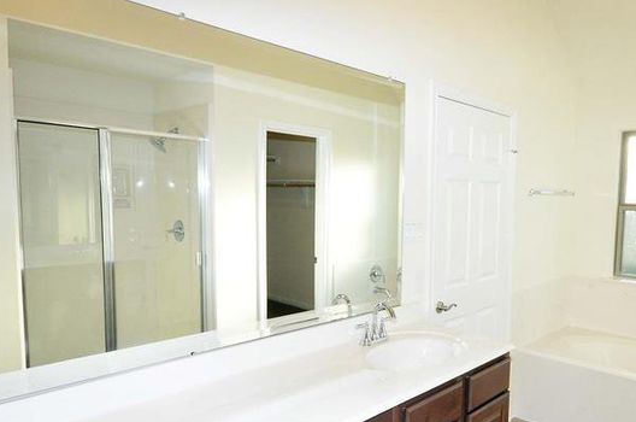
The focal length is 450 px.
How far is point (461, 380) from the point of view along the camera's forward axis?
1.61m

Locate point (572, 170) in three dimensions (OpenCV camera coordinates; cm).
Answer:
(211, -33, 348)

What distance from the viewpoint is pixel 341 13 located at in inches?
74.0

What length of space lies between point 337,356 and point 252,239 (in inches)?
21.8

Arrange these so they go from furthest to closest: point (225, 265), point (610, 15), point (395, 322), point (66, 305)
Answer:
point (610, 15)
point (395, 322)
point (225, 265)
point (66, 305)

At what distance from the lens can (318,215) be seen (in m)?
1.96

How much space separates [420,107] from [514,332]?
1753 mm

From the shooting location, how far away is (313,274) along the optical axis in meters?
1.93

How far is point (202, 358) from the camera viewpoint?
1506 millimetres

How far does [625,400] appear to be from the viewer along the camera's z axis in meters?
2.44

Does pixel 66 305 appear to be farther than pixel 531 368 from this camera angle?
No

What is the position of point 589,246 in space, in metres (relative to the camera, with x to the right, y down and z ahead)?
(2.24, 0.29, 3.43)

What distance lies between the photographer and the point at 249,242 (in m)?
1.73

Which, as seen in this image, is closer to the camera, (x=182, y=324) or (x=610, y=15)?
(x=182, y=324)

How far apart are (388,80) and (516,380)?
2238 mm

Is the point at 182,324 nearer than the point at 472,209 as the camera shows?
Yes

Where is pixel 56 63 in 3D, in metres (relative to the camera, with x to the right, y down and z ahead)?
(-0.67, -0.38, 1.32)

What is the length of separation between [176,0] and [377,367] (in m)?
1.38

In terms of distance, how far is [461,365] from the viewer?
5.25 ft

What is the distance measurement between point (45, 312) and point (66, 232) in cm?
22

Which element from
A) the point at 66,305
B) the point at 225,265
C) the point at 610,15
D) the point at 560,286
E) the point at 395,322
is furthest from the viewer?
the point at 560,286

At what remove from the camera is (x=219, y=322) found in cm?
162

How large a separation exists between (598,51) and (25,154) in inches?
138
